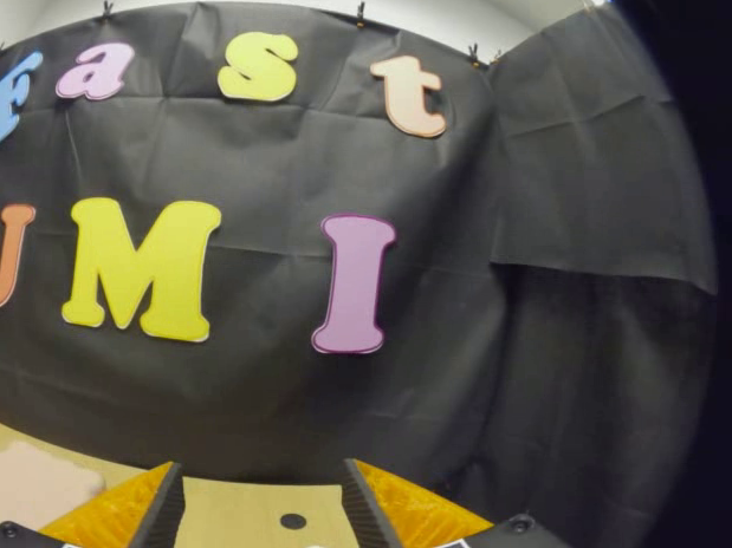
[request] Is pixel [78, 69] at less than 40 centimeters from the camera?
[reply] no
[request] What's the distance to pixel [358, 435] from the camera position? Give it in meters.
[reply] about 0.807 meters
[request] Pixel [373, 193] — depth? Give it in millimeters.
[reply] about 829 millimeters
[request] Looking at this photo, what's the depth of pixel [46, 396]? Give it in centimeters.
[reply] about 61.4 centimeters
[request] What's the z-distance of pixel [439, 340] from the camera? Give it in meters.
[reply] about 0.883 meters
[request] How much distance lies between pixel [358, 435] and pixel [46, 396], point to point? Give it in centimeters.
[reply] about 74.1 centimeters
